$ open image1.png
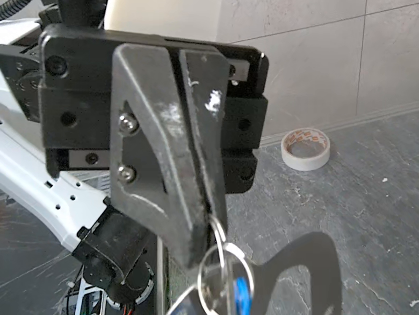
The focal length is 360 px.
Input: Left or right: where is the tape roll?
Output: right
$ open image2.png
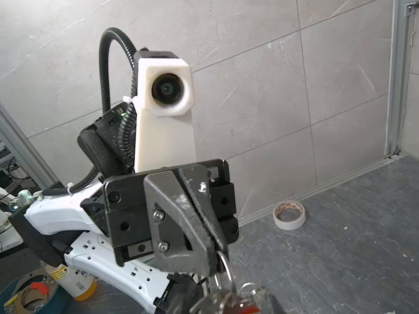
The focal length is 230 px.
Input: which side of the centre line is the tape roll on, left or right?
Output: right
